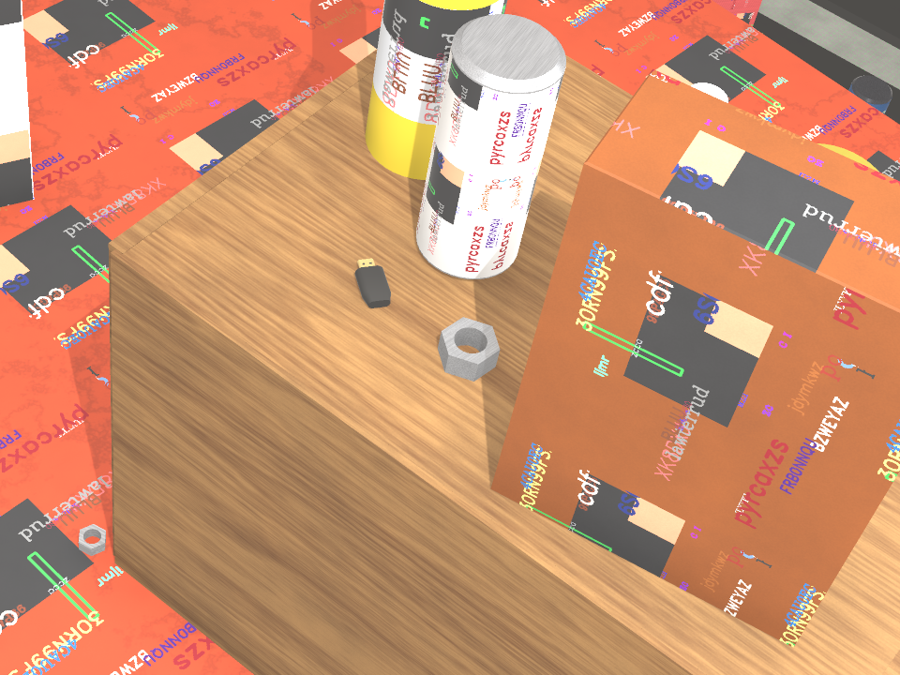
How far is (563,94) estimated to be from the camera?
0.953 m

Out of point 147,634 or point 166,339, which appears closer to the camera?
point 166,339

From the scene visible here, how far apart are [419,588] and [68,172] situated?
0.557 metres

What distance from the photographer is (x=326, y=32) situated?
1.394 m

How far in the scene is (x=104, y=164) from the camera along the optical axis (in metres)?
1.262

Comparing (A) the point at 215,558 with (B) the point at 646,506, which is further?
(A) the point at 215,558

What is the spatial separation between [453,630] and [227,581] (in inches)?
7.17

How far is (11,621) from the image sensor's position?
1.010m

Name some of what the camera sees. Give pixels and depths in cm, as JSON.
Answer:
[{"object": "nut", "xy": [89, 532], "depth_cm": 105.2}, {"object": "box", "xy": [716, 357], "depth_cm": 64.4}]

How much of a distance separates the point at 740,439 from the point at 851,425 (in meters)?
0.050

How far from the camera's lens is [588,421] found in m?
0.706

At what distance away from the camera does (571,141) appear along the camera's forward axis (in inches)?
36.57

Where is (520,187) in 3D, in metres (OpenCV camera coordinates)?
(0.034, -0.072, 0.804)

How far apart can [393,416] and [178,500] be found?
0.202 m

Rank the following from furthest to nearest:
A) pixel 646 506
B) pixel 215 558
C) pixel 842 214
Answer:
1. pixel 215 558
2. pixel 646 506
3. pixel 842 214

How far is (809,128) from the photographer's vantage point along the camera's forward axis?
140.4 centimetres

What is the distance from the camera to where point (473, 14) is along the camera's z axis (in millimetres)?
810

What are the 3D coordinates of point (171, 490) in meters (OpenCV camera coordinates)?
(-0.155, 0.085, 0.938)
